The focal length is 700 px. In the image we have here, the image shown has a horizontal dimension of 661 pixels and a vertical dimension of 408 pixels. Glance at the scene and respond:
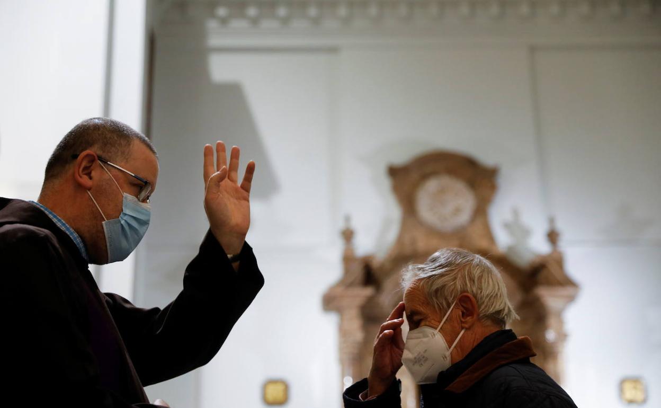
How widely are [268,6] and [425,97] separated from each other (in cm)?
218

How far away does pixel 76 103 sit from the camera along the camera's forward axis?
429 centimetres

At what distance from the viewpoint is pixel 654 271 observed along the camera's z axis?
25.4ft

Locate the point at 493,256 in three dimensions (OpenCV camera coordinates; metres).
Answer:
(1.72, 0.56, 7.43)

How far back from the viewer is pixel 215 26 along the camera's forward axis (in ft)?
27.2

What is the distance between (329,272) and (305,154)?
1370 millimetres

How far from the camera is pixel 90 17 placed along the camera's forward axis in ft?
14.7

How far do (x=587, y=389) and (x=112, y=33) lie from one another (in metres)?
5.76

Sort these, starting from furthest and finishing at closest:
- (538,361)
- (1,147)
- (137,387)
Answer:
1. (538,361)
2. (1,147)
3. (137,387)

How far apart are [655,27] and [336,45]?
393 centimetres

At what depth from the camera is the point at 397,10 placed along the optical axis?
8367 mm

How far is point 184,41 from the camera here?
8.20m

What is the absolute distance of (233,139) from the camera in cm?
796

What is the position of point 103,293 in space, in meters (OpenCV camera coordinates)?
(-0.83, 0.33, 2.57)

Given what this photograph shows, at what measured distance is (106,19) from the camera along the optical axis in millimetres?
4523

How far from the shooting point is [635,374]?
7371mm

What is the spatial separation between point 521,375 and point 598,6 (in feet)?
24.6

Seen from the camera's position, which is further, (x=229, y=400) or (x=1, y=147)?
(x=229, y=400)

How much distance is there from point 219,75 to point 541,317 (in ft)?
14.6

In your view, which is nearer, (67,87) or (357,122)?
(67,87)

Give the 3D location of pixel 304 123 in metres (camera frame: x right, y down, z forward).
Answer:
(-0.29, -0.92, 8.04)

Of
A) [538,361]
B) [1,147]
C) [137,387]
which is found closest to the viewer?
[137,387]

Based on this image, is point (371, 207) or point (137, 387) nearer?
point (137, 387)
